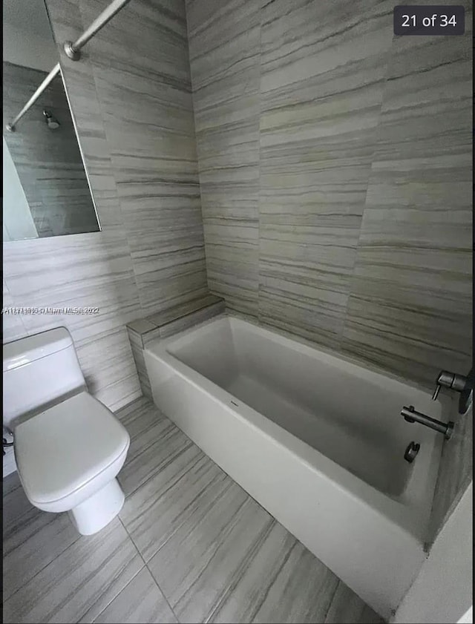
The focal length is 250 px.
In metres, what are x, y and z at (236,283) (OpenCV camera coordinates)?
(-0.01, -0.21, 1.88)

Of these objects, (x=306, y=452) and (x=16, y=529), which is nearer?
(x=306, y=452)

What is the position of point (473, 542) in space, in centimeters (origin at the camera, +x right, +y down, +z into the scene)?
(44, 43, 47)

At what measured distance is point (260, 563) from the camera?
1023mm

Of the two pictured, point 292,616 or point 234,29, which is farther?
point 234,29

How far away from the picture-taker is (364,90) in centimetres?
102

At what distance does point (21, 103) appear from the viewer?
1111 mm

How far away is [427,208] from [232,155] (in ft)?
3.55

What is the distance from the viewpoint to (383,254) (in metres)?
1.18

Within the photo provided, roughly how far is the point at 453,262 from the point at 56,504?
69.4 inches

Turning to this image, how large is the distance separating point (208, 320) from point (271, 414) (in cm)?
76

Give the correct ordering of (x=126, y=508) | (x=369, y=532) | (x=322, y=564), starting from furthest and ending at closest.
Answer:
(x=126, y=508)
(x=322, y=564)
(x=369, y=532)

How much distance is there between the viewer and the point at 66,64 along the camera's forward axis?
1151 millimetres

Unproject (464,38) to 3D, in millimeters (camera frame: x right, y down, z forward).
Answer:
(736, -886, 824)

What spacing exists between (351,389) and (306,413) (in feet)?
1.14

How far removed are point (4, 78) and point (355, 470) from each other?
2.37 metres

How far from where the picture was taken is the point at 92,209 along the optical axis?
4.51 ft

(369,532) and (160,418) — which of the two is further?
(160,418)

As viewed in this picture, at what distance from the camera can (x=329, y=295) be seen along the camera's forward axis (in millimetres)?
1439

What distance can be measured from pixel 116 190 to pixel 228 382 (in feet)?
4.67

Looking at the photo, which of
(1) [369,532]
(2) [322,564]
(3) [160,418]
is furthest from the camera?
(3) [160,418]

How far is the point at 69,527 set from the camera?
117cm

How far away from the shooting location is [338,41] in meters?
1.02
